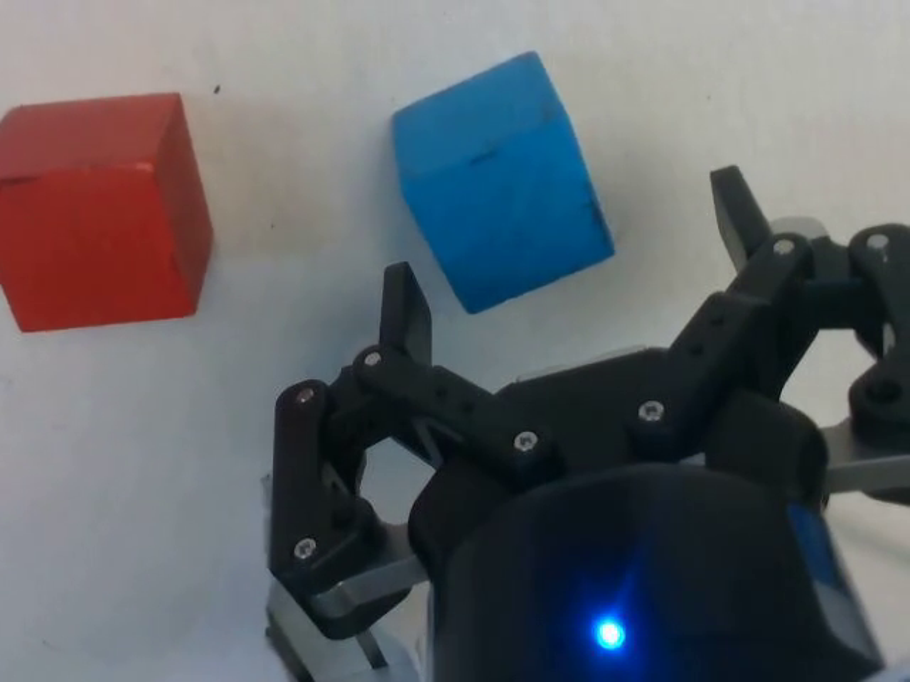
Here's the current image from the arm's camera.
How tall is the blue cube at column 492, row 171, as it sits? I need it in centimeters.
I'd say 5.1 centimeters.
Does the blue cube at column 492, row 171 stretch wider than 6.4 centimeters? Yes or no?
No.
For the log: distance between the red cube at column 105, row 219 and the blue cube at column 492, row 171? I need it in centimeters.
About 10.2 centimeters apart.
